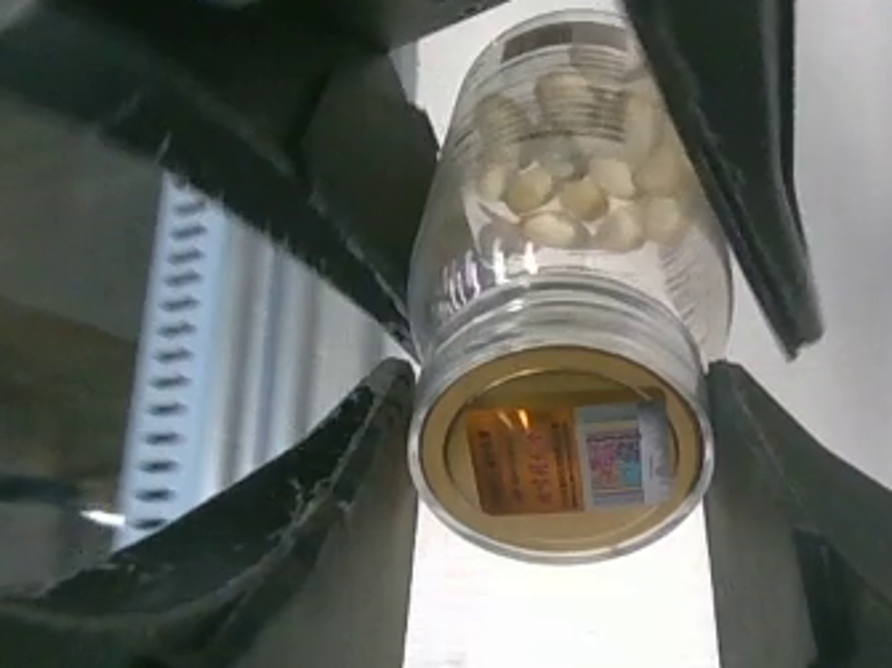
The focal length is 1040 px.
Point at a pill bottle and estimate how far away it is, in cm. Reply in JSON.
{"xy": [568, 299], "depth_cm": 13.2}
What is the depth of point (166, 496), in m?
0.394
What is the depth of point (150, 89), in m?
0.132
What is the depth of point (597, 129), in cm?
15.8
